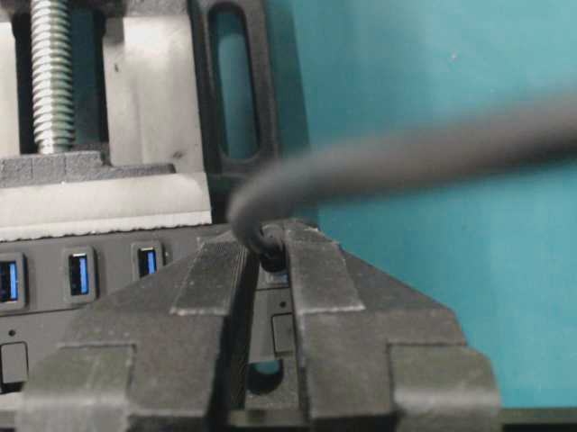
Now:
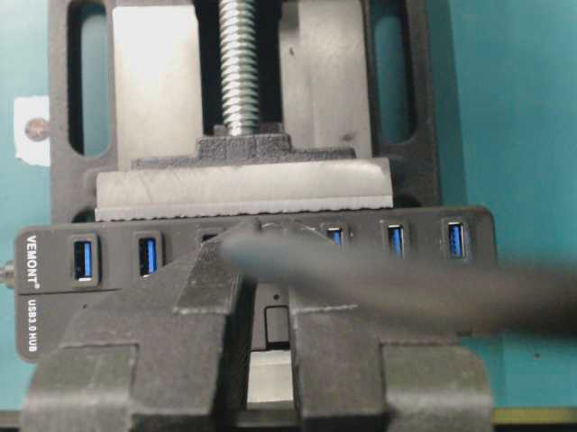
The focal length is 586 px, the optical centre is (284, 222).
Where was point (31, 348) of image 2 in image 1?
out of view
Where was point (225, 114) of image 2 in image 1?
[36, 132]
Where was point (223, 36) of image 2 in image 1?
[34, 51]
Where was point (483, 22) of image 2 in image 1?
[329, 40]
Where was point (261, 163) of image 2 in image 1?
[70, 182]
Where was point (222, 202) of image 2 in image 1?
[23, 224]
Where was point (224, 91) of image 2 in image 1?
[36, 108]
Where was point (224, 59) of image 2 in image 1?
[35, 75]
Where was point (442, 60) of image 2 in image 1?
[288, 78]
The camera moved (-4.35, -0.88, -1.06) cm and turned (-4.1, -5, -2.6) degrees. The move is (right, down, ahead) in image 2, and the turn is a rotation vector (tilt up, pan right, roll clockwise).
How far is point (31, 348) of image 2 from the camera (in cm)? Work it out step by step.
Match in image 1: out of view, so can't triangulate
Estimated depth ≈ 18.9 cm
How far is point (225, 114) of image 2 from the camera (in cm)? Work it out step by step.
Match in image 1: (36, 132)
Lens distortion: small
Corrected for the turn = (36, 132) rotated by (4.1, 5, 2.6) degrees = (96, 82)
Parallax in x = 96 − 225 = -129 px
Pixels from centre = 96 − 284 = -188 px
Depth = (focal length × move right − pixels from centre × move ahead) / parallax = (586 × (-4.35) − (-188) × (-1.06)) / (-129) = (-2549.1 − 199.28) / (-129) = -2748.38 / (-129) = 21.3 cm
